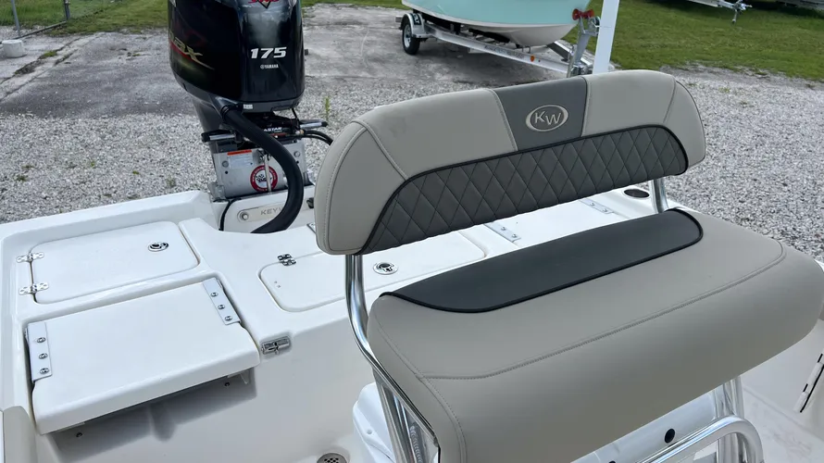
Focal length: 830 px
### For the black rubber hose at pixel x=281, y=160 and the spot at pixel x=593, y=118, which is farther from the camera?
the black rubber hose at pixel x=281, y=160

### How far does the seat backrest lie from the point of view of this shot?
5.7 ft

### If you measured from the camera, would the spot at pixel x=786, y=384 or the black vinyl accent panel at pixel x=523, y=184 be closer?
the black vinyl accent panel at pixel x=523, y=184

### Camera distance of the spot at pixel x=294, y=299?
6.9 ft

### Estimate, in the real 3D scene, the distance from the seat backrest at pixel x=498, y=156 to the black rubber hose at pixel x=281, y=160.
3.1 ft

